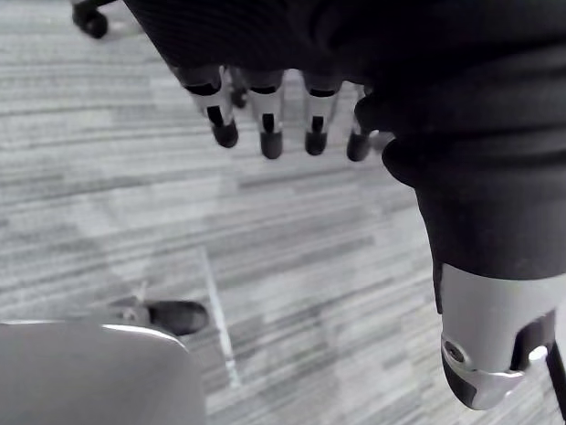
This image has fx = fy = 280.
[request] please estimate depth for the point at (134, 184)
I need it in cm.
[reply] I'd estimate 58 centimeters.
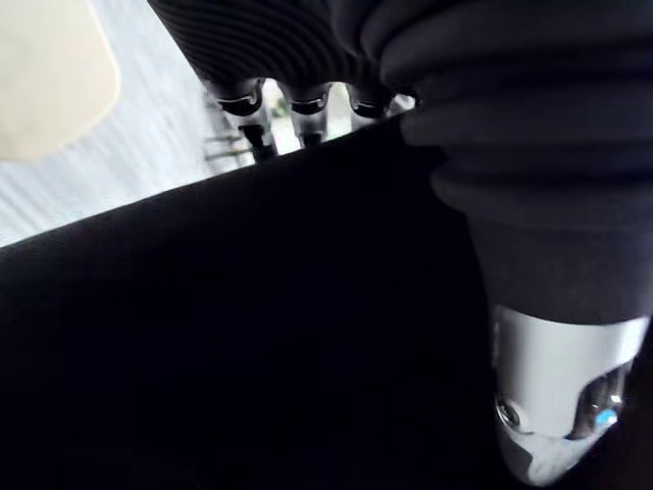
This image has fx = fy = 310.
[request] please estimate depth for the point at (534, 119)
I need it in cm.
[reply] I'd estimate 6 centimeters.
